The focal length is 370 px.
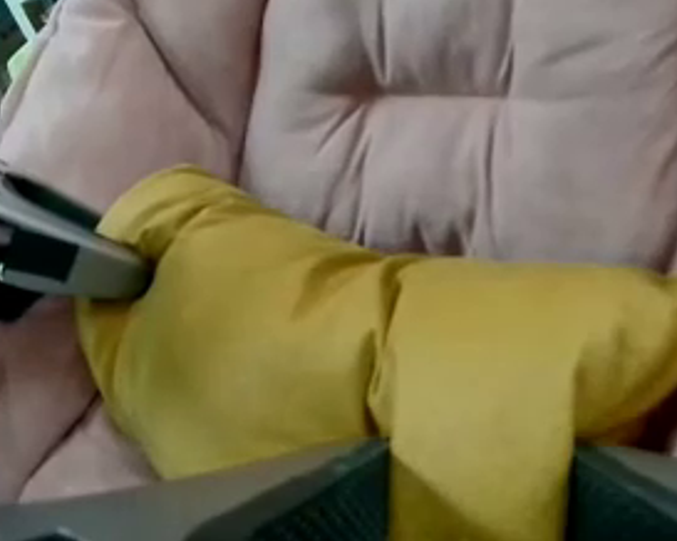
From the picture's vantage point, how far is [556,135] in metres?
0.179

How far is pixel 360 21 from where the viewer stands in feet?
0.841

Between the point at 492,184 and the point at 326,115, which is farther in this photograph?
the point at 326,115

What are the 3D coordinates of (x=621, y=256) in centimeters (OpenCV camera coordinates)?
(14.5, -0.6, 15.7)

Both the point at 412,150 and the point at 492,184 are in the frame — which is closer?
the point at 492,184

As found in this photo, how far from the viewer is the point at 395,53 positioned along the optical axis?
25.4cm

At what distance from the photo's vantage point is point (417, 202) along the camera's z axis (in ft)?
0.835

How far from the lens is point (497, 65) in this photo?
20.9 cm

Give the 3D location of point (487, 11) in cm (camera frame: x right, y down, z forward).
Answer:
(8.3, -16.7, 19.6)

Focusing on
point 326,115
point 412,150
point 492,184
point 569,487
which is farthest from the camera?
point 326,115

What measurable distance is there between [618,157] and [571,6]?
9.4 cm

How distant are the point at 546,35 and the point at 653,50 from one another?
6.3cm

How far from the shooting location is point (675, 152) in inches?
5.17

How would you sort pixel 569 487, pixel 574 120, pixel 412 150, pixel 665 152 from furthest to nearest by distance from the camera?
pixel 412 150, pixel 574 120, pixel 665 152, pixel 569 487

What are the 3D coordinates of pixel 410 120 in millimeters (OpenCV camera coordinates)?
(48, -112, 265)

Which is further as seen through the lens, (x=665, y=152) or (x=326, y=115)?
(x=326, y=115)

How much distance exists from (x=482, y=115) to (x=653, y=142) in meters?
0.117

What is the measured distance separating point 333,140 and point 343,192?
4.3 cm

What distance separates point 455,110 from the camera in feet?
0.796

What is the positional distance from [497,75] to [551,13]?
5.6 cm

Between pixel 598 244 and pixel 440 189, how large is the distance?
112 millimetres

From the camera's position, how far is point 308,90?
0.294m

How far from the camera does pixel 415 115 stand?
0.263 meters
